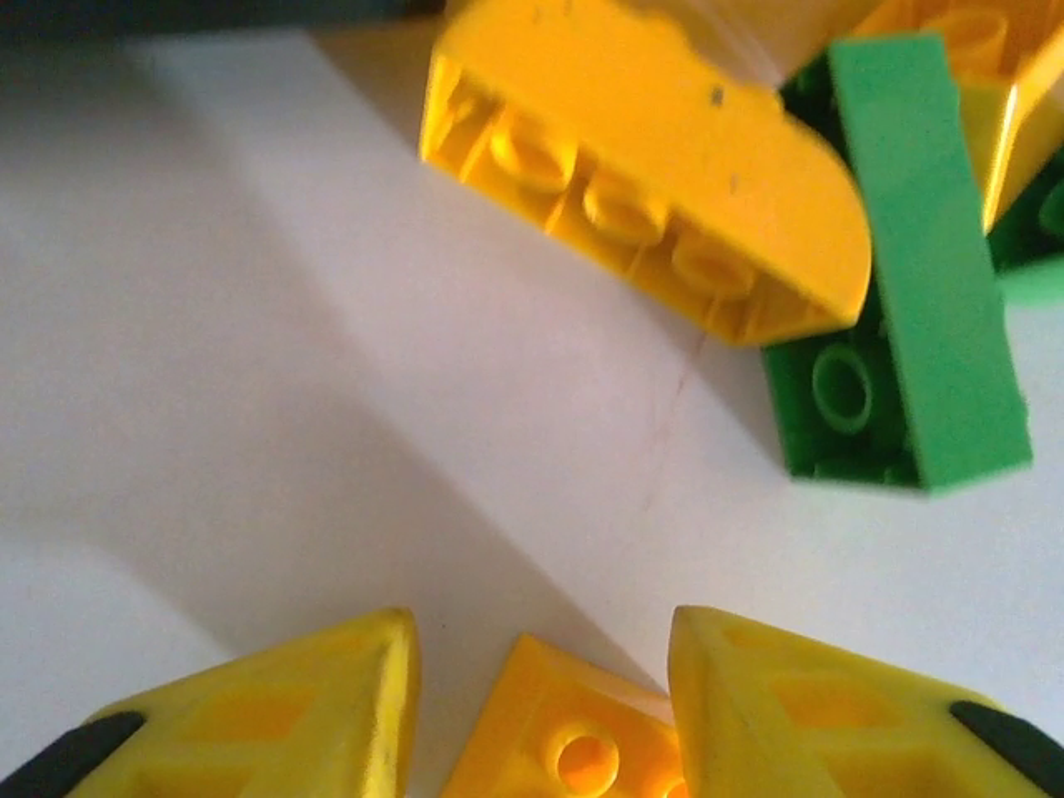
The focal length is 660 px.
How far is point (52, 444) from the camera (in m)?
0.091
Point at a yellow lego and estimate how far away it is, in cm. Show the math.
Pixel: (574, 108)
Opposite edges: (446, 30), (867, 284)
Size in the image = √((867 - 446)² + (284 - 30)²) = 492 px
Physical size ≈ 6.2 cm
Distance from the camera = focal length · physical size / size in the image = 660 · 6.2 / 492 = 8.3 cm
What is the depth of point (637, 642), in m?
0.109
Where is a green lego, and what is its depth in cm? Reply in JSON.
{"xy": [906, 399], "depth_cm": 8.8}
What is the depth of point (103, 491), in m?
0.092
